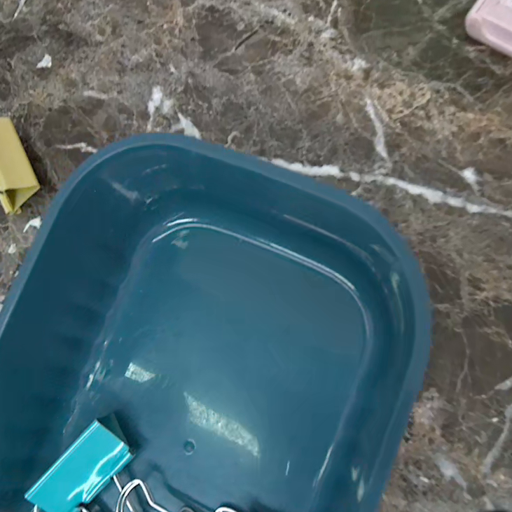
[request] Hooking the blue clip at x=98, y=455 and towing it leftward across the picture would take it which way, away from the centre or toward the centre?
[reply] away from the centre
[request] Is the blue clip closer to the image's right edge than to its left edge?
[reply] no
